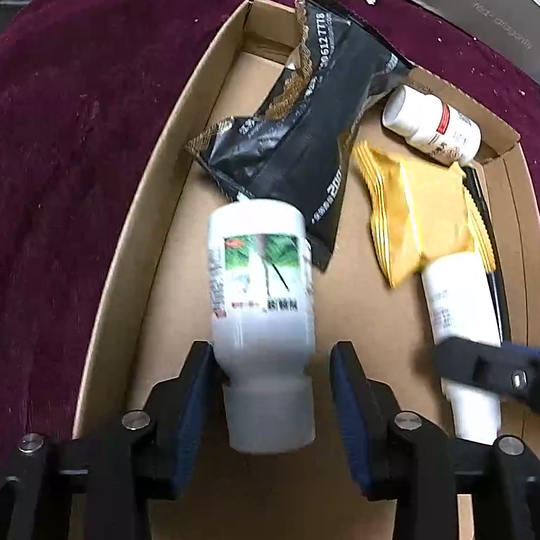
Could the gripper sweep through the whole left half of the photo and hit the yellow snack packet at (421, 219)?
no
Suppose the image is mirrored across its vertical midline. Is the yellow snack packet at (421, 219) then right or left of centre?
left
